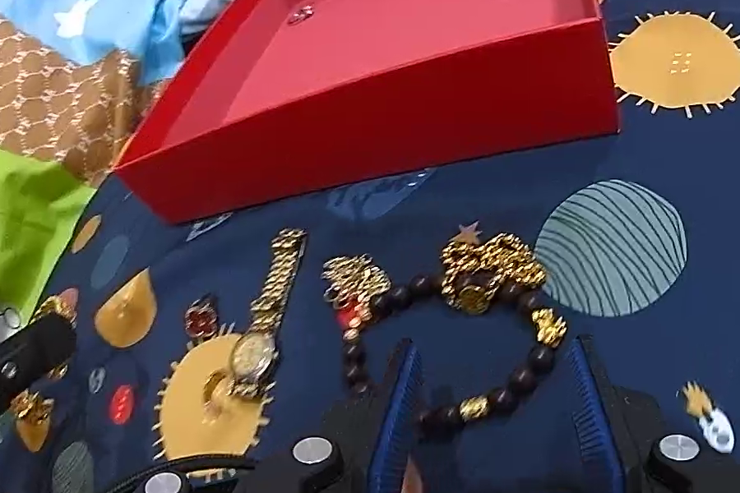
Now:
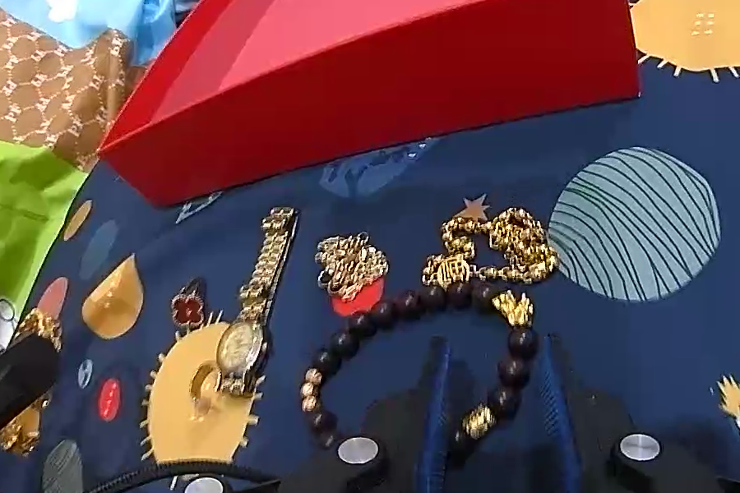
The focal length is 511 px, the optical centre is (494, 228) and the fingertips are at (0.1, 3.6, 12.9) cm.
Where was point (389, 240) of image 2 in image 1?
[391, 261]
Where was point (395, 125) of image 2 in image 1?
[396, 155]
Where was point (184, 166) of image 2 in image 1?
[196, 187]
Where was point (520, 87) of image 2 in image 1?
[510, 124]
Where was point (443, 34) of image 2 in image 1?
[440, 76]
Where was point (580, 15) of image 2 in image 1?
[565, 60]
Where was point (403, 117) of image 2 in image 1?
[403, 148]
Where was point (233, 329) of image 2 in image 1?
[245, 340]
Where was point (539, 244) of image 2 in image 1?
[527, 266]
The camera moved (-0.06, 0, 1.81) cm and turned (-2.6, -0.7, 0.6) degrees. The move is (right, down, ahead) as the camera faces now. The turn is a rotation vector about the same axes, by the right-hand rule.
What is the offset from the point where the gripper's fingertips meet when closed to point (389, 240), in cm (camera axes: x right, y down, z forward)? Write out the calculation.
Match in image 1: (391, 261)
Lens distortion: small
Without the rotation = (391, 261) rotated by (2.6, 0.7, -0.6) degrees = (398, 239)
Shift in x = 398 - 389 = 9 px, too small to triangulate
Depth ≈ 16.7 cm
Right of the camera = (x - centre x) × depth / focal length = (389 - 494) × 16.7 / 511 = -3.4 cm
Down from the camera = (y - centre y) × depth / focal length = (240 - 228) × 16.7 / 511 = 0.4 cm
From the fingertips = (right, down, depth) - fingertips = (-3.4, 0.4, 16.7) - (0.1, 3.6, 12.9) = (-3.5, -3.2, 3.8) cm
Would the fingertips close on that exact spot? no
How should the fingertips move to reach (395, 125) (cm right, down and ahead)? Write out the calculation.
Match in image 1: (396, 155)
Lens distortion: small
Without the rotation = (396, 155) rotated by (2.6, 0.7, -0.6) degrees = (401, 132)
Shift in y = 132 - 125 = 7 px, too small to triangulate
Depth ≈ 17.8 cm
Right of the camera = (x - centre x) × depth / focal length = (395 - 494) × 17.8 / 511 = -3.4 cm
Down from the camera = (y - centre y) × depth / focal length = (125 - 228) × 17.8 / 511 = -3.6 cm
From the fingertips = (right, down, depth) - fingertips = (-3.4, -3.6, 17.8) - (0.1, 3.6, 12.9) = (-3.5, -7.2, 4.9) cm
Would the fingertips close on that exact spot? no
